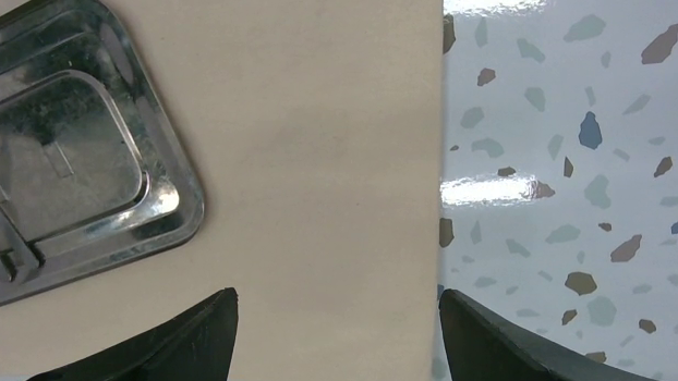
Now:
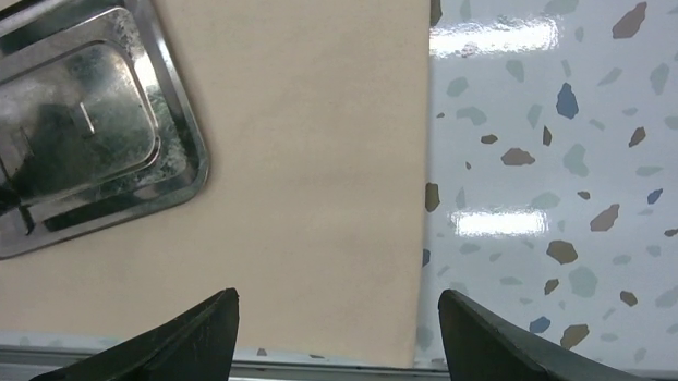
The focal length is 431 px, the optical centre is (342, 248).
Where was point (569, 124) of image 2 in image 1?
[592, 155]
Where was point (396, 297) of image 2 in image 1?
[409, 333]
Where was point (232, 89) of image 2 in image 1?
[225, 124]
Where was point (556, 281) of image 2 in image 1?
[574, 311]
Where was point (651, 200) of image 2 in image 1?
[674, 230]
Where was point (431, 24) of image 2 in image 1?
[443, 50]
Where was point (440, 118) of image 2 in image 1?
[454, 150]
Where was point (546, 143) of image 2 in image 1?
[567, 174]
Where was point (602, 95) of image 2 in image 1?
[628, 124]
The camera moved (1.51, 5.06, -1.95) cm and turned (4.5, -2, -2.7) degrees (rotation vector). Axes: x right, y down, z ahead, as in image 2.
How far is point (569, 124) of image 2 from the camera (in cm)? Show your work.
Match in image 1: (592, 155)
Lens distortion: small
With the camera's turn undone = (592, 155) rotated by (-4.5, 2, 2.7) degrees = (613, 201)
Shift in y = 201 - 124 = 77 px
Pixels from centre = 201 - 248 = -47 px
Depth = (focal length · move down - pixels from centre · move ahead) / shift = (431 · 5.06 - (-47) · (-1.95)) / 77 = (2180.86 - 91.65) / 77 = 2089.21 / 77 = 27.1 cm
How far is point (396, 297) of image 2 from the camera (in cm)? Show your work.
Match in image 1: (409, 333)
Lens distortion: small
With the camera's turn undone = (409, 333) rotated by (-4.5, 2, 2.7) degrees = (421, 373)
Shift in y = 373 - 297 = 76 px
Pixels from centre = 373 - 248 = 125 px
Depth = (focal length · move down - pixels from centre · move ahead) / shift = (431 · 5.06 - 125 · (-1.95)) / 76 = (2180.86 - (-243.75)) / 76 = 2424.61 / 76 = 31.9 cm
